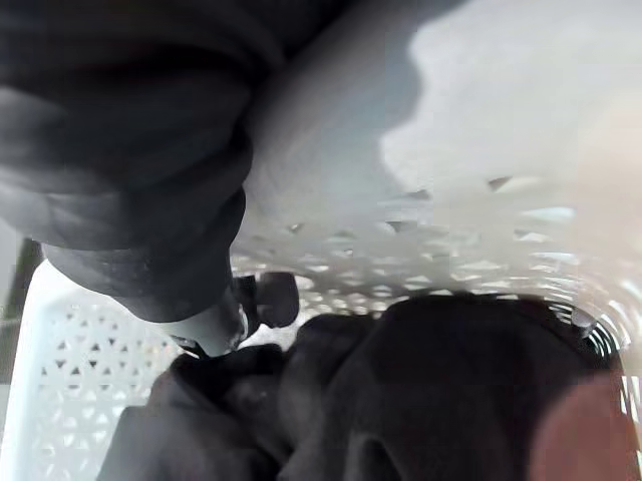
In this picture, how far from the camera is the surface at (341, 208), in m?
0.09 m
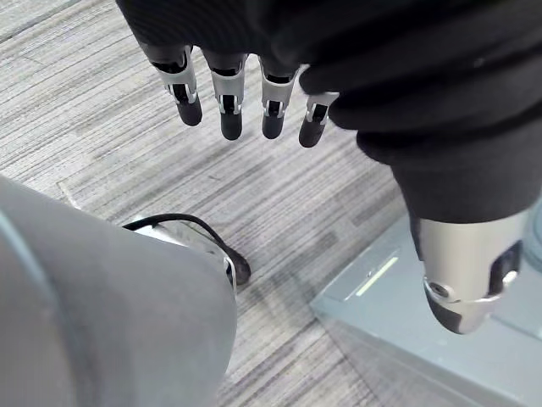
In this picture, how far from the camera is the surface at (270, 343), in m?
0.50 m
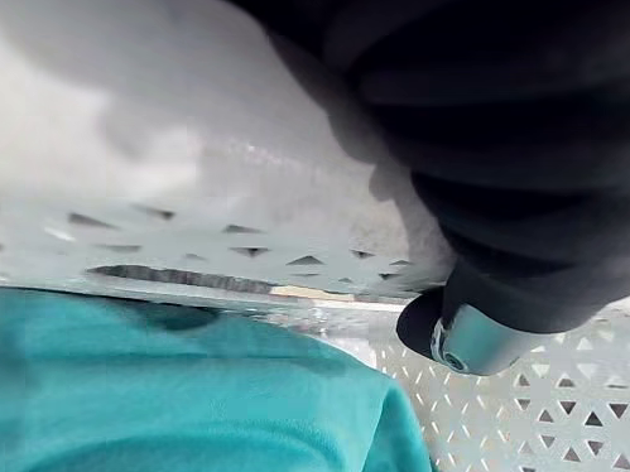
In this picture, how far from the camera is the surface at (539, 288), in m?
0.06 m
